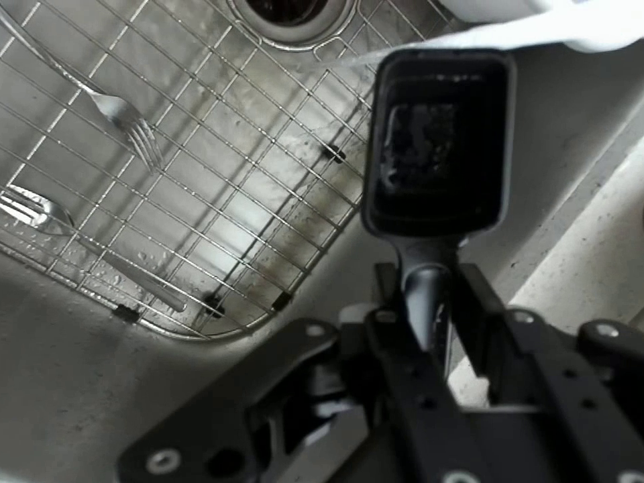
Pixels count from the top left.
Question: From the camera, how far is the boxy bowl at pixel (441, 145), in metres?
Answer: 0.143 m

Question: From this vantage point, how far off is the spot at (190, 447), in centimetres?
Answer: 8.4 cm

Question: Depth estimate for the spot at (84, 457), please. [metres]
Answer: 0.307 m

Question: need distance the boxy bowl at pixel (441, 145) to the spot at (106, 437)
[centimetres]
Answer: 30.8 cm

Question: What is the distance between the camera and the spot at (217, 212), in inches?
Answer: 18.4 in

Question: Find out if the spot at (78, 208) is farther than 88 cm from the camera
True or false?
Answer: false

